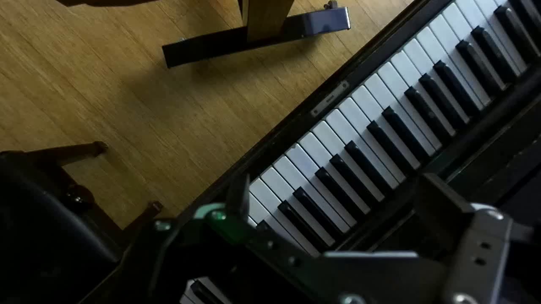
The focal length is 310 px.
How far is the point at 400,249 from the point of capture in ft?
1.428

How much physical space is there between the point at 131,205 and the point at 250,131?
52.5 cm

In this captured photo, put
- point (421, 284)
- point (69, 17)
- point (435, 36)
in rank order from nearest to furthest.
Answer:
point (421, 284) < point (435, 36) < point (69, 17)

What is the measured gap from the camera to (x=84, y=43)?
3.557 feet

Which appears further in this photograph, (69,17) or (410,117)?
(69,17)

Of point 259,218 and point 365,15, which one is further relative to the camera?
point 365,15

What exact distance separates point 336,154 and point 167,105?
0.861m

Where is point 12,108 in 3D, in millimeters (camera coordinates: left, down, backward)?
(910, -155, -1083)

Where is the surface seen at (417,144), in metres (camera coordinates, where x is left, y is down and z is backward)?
(-0.206, -0.013, -0.440)

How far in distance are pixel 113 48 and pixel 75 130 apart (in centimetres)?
32.0

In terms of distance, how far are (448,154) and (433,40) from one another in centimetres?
16.0

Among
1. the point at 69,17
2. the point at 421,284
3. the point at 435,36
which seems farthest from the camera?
the point at 69,17

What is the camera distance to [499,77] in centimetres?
44.0

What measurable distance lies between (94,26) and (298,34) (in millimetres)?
710

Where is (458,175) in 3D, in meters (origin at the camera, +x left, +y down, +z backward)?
(-0.259, 0.031, -0.433)

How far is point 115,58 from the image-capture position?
1099mm

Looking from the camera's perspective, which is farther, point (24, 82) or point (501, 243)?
point (24, 82)

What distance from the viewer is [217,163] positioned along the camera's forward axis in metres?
1.167

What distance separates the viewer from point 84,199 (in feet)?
2.285

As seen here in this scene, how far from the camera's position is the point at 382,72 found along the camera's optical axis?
423 millimetres

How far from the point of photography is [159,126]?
1135mm

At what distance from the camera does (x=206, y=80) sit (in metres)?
1.137

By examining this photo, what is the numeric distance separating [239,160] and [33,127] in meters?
1.003
